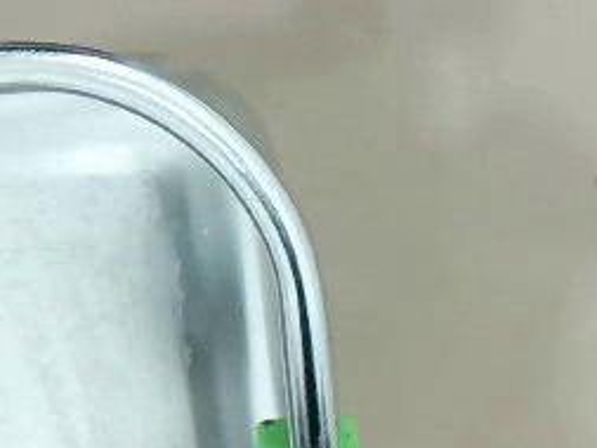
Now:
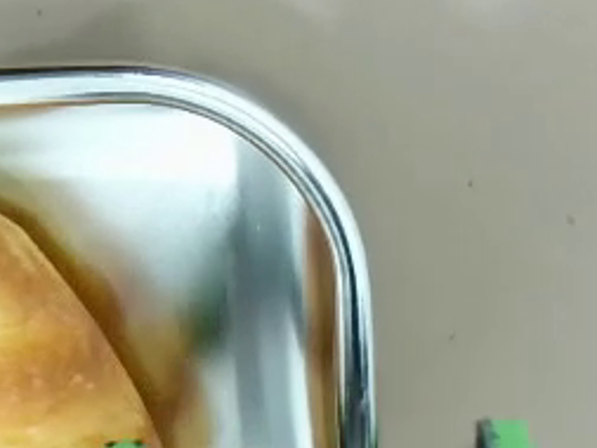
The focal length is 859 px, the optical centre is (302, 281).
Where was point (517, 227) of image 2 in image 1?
[522, 7]
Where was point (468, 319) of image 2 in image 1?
[496, 52]
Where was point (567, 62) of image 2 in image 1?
out of view
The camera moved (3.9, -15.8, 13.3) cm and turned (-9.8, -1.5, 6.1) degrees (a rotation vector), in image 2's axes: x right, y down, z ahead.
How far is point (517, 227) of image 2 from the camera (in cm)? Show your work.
Match in image 1: (522, 7)
Lens distortion: too large to triangulate
Depth by eye ≈ 15.7 cm
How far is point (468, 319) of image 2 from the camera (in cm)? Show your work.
Match in image 1: (496, 52)
Lens distortion: too large to triangulate
Depth by eye ≈ 16.6 cm
